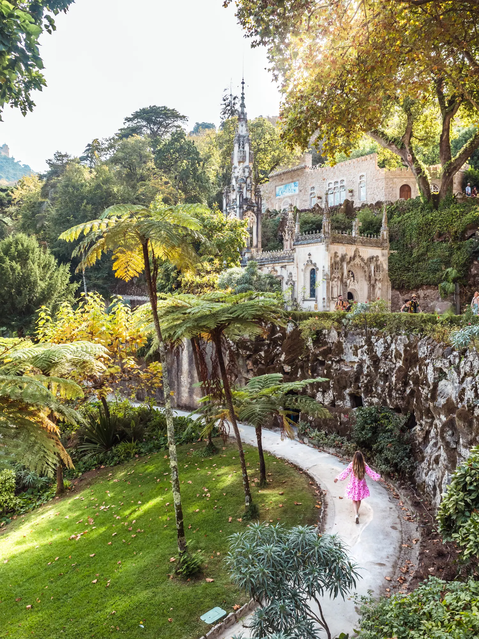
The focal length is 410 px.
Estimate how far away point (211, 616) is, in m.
5.992
